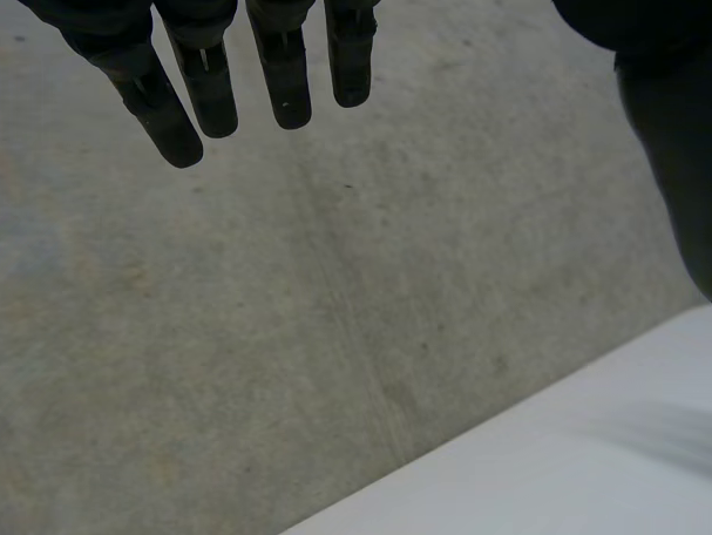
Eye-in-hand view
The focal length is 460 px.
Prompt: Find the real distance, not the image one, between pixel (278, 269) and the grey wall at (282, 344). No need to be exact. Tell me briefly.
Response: Roughly 11 centimetres.

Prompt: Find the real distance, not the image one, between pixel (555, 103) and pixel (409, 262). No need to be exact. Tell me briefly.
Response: Roughly 41 centimetres.

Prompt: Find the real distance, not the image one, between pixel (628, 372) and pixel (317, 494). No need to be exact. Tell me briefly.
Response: Roughly 51 centimetres.

